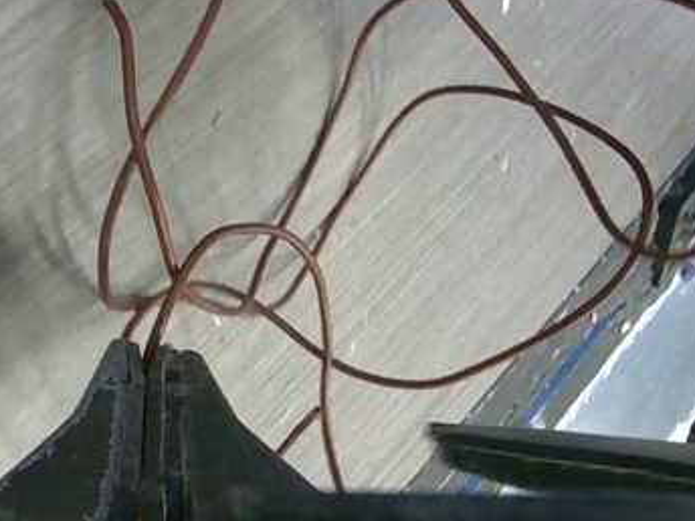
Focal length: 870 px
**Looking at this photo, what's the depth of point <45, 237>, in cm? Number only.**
14

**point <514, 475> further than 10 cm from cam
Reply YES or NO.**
YES.

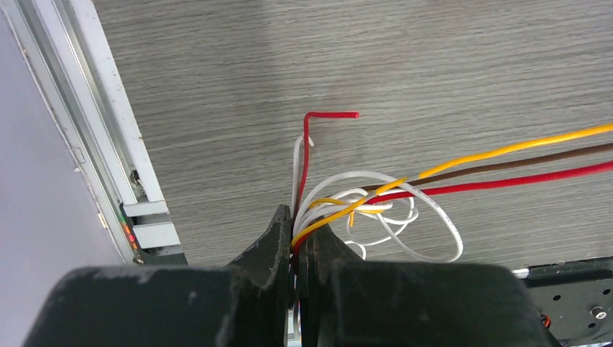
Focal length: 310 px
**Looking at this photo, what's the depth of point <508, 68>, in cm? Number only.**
18

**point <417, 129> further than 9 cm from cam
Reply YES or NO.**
YES.

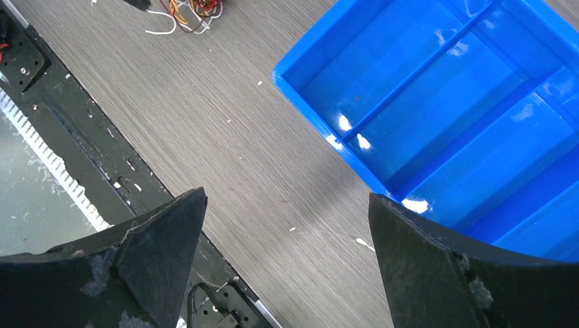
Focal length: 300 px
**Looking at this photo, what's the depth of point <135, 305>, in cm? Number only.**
9

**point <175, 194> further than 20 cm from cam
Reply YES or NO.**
YES.

